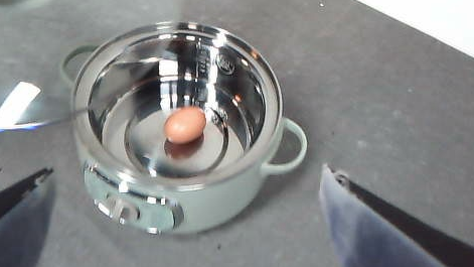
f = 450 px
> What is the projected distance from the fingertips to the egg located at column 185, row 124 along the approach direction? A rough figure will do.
about 38 centimeters
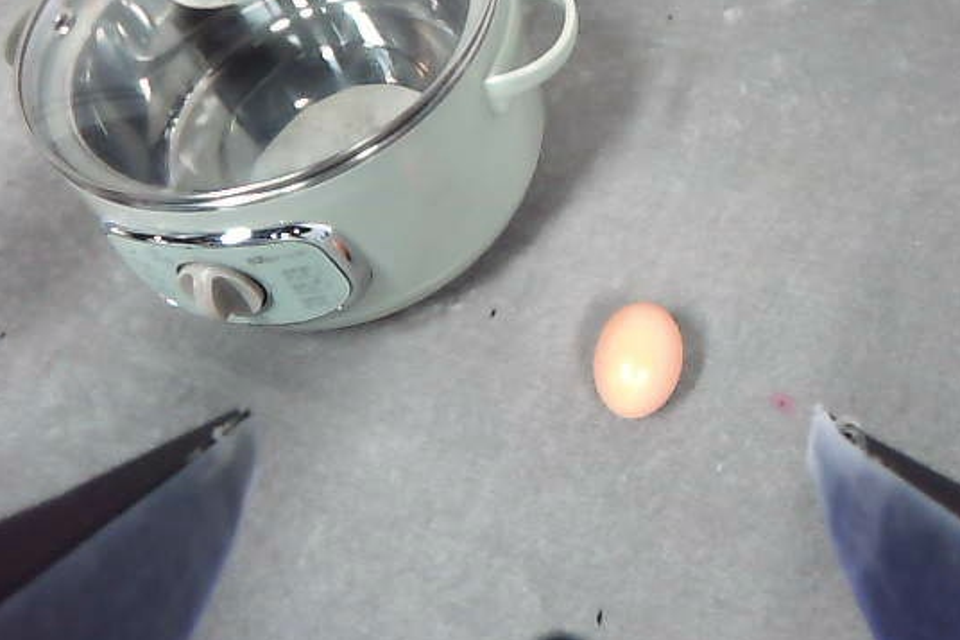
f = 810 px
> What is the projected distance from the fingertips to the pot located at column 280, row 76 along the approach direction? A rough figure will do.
about 39 centimeters
